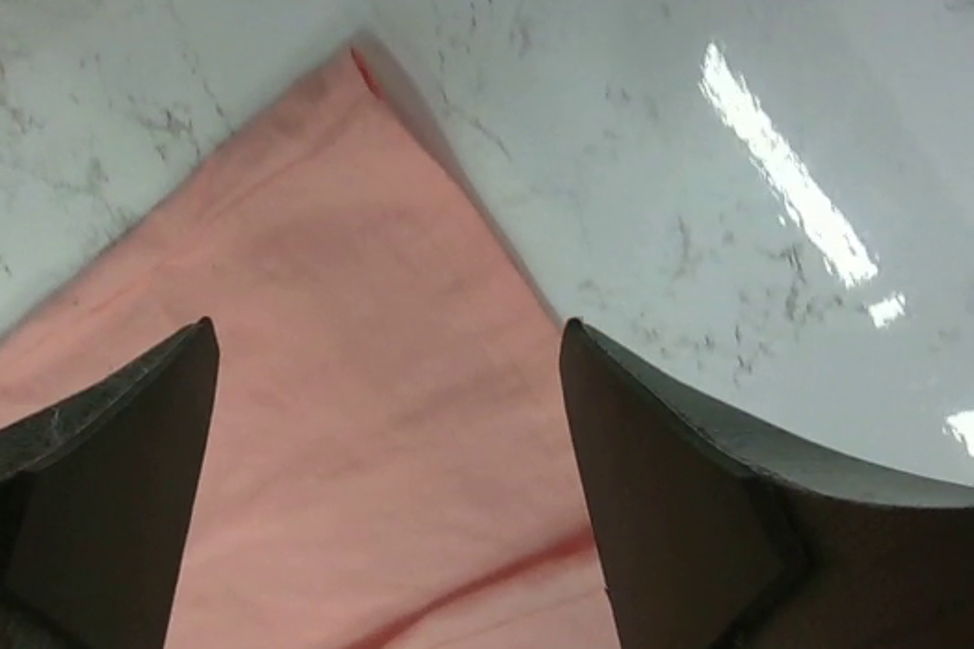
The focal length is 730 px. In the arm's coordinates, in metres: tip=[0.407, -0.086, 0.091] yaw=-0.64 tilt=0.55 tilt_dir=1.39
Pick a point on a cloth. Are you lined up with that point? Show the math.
Cloth: pixel (389, 538)
Spot straight below the gripper: (457, 220)
Gap right in the picture ≈ -0.025 m
Gap up in the picture ≈ -0.134 m
Picture right, in the arm's axes = (cos(yaw), sin(yaw)) = (cos(-0.64), sin(-0.64)) = (0.802, -0.597)
Picture up, in the arm's axes = (-sin(yaw), cos(yaw)) = (0.597, 0.802)
Move = gap right * picture right + gap up * picture up = -0.025 * (0.802, -0.597) + (-0.134) * (0.597, 0.802) = (-0.100, -0.093) m
Goal = tip + move = (0.407, -0.086) + (-0.100, -0.093) = (0.307, -0.179) m
Distance to move = sqrt((-0.100)^2 + (-0.093)^2) = 0.137 m
Lined up (within 0.02 m)? 0.137 >= 0.02, so no
